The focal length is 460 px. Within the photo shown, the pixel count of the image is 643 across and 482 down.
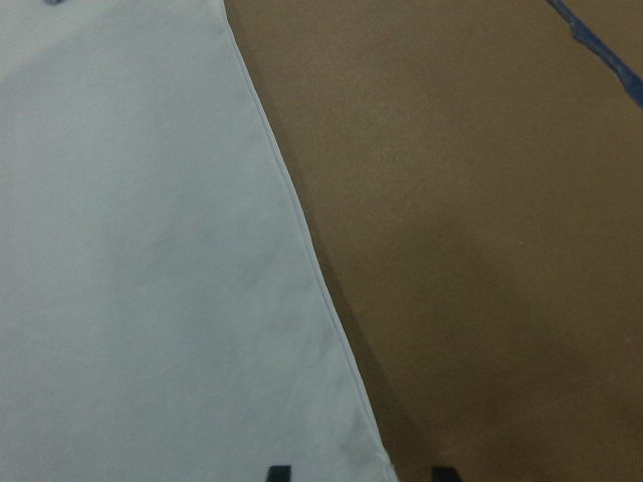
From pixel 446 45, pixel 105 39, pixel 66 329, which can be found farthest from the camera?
pixel 105 39

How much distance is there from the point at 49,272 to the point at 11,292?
0.022 meters

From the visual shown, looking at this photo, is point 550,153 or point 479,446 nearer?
point 479,446

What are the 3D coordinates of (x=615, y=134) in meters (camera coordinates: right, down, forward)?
(0.135, -0.049, 0.213)

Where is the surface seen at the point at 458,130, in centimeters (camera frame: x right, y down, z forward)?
(6.7, -5.4, 23.0)

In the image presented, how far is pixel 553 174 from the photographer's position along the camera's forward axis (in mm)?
211

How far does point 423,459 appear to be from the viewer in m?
0.174

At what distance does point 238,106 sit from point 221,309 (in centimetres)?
11.7

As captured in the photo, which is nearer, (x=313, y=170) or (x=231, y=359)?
(x=231, y=359)

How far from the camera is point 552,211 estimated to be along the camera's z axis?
204mm

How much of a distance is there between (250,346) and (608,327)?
0.475 ft

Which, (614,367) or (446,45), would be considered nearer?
(614,367)

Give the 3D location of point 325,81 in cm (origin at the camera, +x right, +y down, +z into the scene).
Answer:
(0.1, -8.8, 25.8)

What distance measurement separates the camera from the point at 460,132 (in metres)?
0.229

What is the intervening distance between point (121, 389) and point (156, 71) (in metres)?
0.187

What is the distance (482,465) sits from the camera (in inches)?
6.67

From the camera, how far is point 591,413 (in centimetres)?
17.0

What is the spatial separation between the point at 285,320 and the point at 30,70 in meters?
0.254

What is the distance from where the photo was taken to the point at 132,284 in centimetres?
22.6

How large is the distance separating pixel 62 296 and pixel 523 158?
0.766 feet

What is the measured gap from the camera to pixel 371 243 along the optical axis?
0.213 meters

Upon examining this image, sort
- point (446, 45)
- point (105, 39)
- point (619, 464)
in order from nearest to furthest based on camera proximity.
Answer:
point (619, 464) < point (446, 45) < point (105, 39)

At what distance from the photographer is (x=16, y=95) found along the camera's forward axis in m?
0.300
